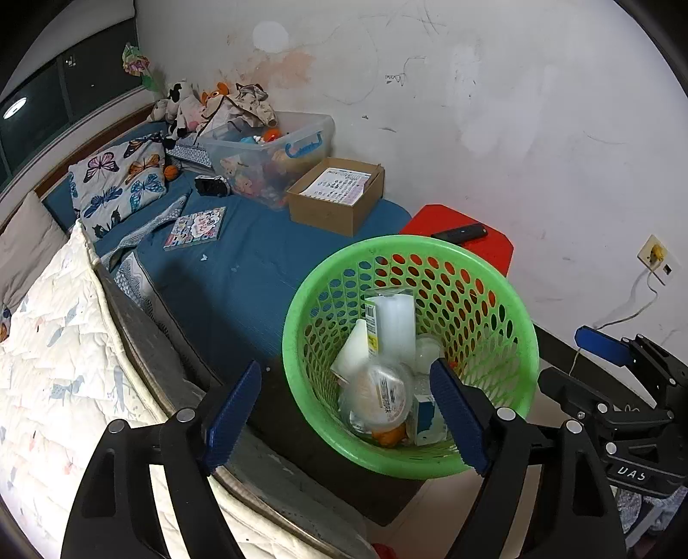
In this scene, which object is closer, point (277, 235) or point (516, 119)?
point (516, 119)

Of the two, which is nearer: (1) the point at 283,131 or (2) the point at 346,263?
(2) the point at 346,263

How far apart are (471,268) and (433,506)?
0.690 m

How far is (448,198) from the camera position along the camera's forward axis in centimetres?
71.9

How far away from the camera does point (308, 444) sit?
0.391m

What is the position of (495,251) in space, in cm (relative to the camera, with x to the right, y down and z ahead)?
(37.2, -10.0, 56.5)

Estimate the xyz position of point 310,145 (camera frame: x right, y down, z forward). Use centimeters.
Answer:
(-10.1, -45.8, 73.1)

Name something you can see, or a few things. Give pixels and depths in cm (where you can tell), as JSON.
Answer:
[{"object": "green perforated basket", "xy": [301, 327], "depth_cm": 25.4}, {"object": "cardboard box", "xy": [336, 198]}, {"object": "blue bed", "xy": [241, 267], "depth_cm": 66.6}, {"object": "white plastic pack", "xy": [396, 323], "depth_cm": 32.4}, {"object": "blue-and-white carton", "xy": [424, 419], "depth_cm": 28.0}, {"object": "butterfly pillow", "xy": [121, 181]}]

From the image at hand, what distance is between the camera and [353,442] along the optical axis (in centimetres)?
18.3

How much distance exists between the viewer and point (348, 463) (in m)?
0.368

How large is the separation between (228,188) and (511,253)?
0.950 meters

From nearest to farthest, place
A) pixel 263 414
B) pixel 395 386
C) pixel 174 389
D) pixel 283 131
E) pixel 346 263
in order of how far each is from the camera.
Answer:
1. pixel 174 389
2. pixel 395 386
3. pixel 346 263
4. pixel 263 414
5. pixel 283 131

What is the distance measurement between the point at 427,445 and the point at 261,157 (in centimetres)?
78.2

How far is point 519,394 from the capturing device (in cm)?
20.6

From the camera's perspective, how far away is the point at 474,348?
13.48 inches

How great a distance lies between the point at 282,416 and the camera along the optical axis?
1.391 feet

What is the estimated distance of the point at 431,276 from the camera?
352 mm

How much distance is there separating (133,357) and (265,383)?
0.291 meters
